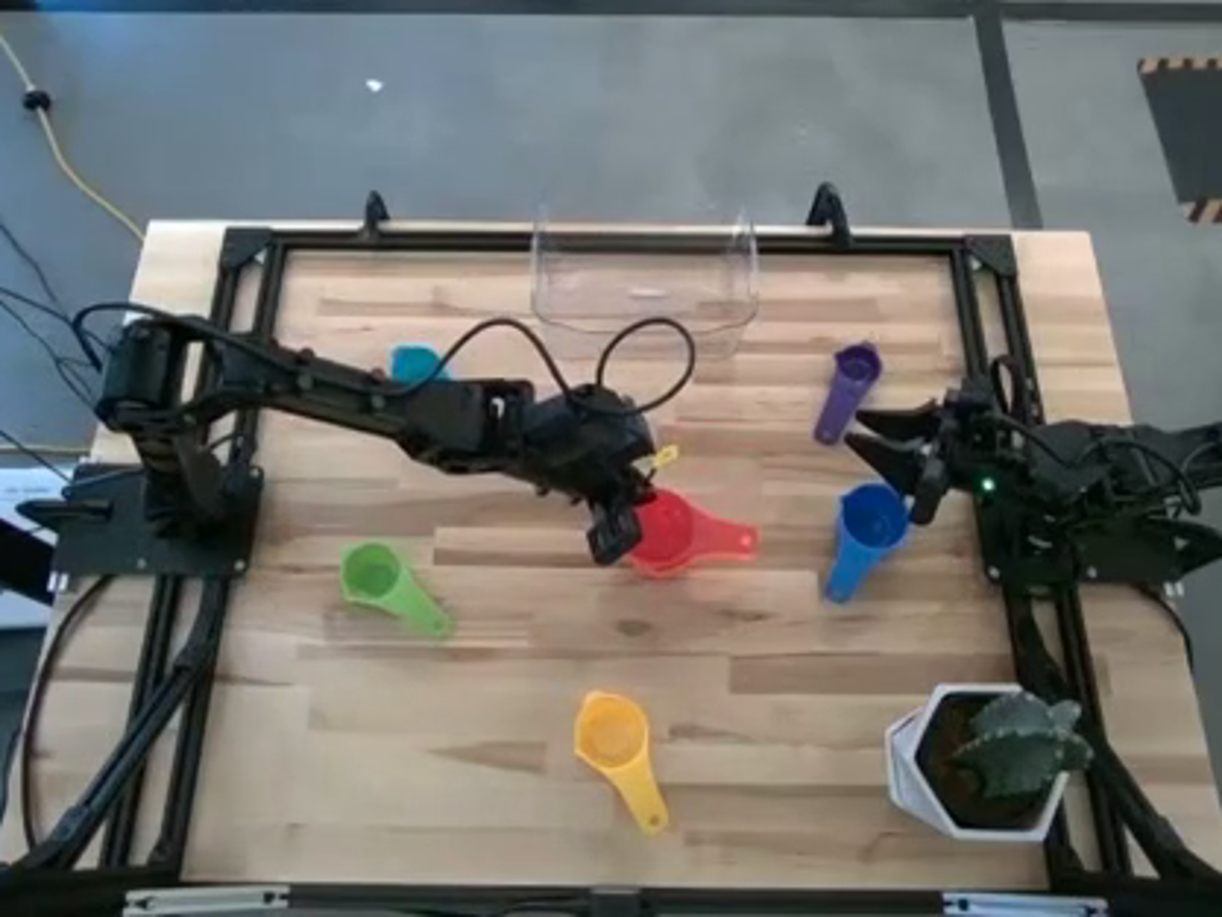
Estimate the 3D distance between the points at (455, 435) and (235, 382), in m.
0.181
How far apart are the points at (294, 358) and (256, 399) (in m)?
0.043
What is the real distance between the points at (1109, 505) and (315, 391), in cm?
67.6
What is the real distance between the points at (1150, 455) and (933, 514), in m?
0.208
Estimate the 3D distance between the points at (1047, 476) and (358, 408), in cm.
56.9
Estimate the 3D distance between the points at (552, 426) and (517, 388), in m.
0.053
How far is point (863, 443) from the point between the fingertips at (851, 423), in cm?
3.5
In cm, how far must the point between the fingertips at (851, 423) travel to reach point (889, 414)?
4.1
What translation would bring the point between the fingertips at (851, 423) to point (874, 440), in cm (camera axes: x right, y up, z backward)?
1.1, -1.5, 4.0
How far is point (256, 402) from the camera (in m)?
0.698
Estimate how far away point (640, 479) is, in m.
0.968
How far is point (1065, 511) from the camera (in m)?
0.844
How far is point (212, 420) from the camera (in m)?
0.703
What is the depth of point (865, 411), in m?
0.935
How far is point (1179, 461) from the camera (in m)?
0.842
